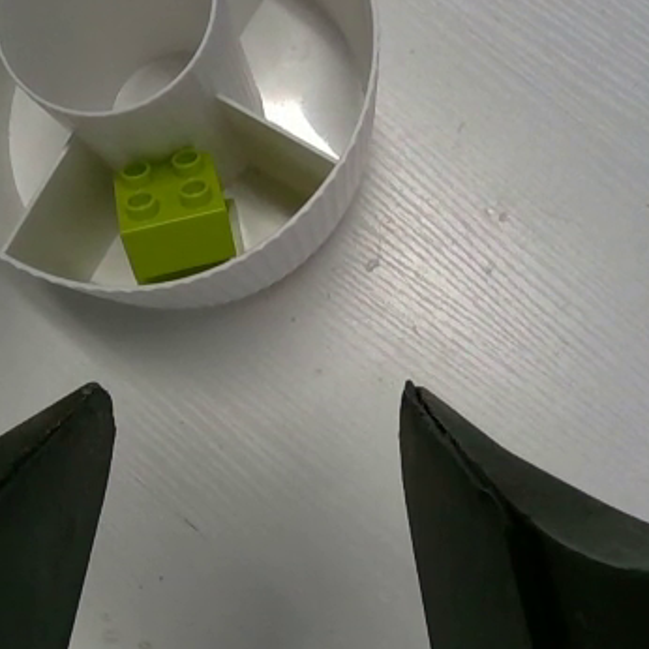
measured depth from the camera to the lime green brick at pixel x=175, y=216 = 21.1 cm
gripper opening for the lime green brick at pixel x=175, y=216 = 3.1 cm
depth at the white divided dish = 24.5 cm
